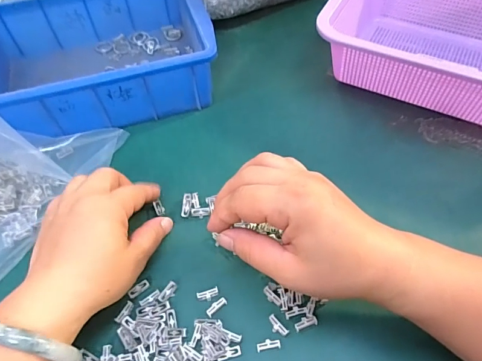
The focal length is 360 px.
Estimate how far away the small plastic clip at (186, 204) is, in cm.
32.2
